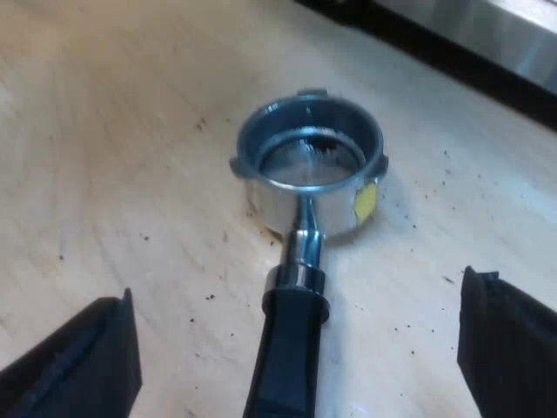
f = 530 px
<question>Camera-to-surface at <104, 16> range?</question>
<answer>12.9 inches</answer>
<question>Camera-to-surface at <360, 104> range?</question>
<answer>11.3 inches</answer>
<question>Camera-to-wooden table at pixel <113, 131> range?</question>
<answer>10.7 inches</answer>
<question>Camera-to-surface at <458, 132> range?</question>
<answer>10.9 inches</answer>
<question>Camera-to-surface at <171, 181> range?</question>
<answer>10.0 inches</answer>
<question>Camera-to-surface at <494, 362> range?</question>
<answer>3.6 inches</answer>
